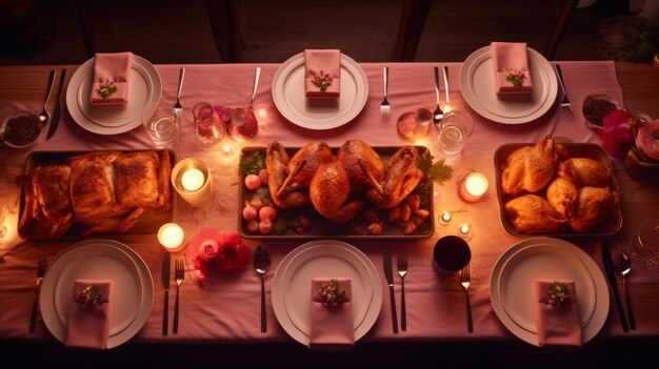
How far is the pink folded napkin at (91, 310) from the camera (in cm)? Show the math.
Opposite edges: (92, 280), (86, 348)
Physical span ≈ 29.6 cm
Apparent span = √((92 − 86)² + (348 − 280)²) = 68 px
Focal length ≈ 460 px
Depth = focal length × physical span / apparent span = 460 × 29.6 / 68 = 200.2 cm
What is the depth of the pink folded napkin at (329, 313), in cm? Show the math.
Opposite edges: (332, 278), (332, 349)
Physical span ≈ 30.7 cm
Apparent span = 349 − 278 = 71 px
Depth = focal length × physical span / apparent span = 460 × 30.7 / 71 = 198.9 cm
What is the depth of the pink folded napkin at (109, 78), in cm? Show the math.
Opposite edges: (111, 53), (111, 104)
Physical span ≈ 26.8 cm
Apparent span = 104 − 53 = 51 px
Depth = focal length × physical span / apparent span = 460 × 26.8 / 51 = 241.7 cm
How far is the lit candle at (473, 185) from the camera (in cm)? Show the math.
Opposite edges: (473, 171), (473, 202)
Physical span ≈ 14.6 cm
Apparent span = 202 − 171 = 31 px
Depth = focal length × physical span / apparent span = 460 × 14.6 / 31 = 216.6 cm
